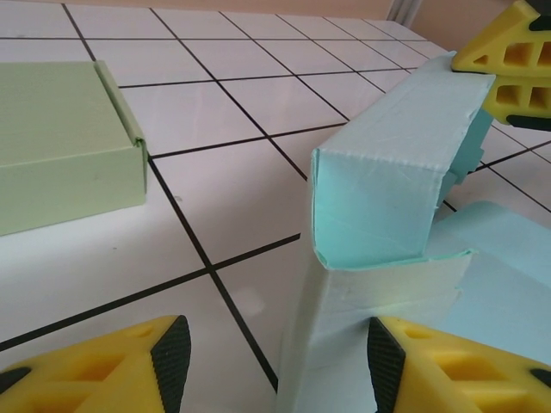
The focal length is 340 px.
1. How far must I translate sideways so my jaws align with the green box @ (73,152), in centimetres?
Left: 10.1cm
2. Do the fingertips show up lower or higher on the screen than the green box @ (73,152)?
Lower
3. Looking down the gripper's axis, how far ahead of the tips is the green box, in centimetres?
9.2cm
